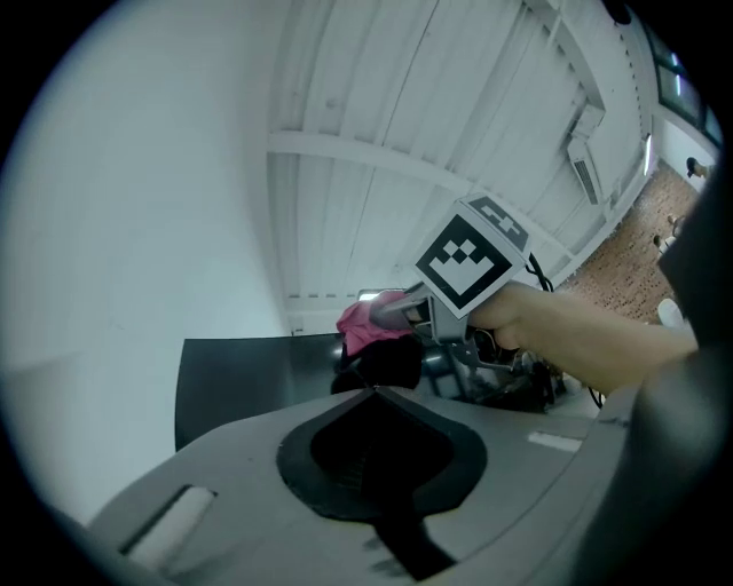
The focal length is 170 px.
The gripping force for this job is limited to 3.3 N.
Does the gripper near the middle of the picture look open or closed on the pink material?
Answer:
It looks closed on the pink material.
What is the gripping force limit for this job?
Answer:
The gripping force limit is 3.3 N.
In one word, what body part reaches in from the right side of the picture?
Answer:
Arm
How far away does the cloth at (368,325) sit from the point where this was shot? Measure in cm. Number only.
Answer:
25.2
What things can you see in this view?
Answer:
Pink cloth, marker cube, person's arm, gripper, dark panel, white ceiling, air conditioner
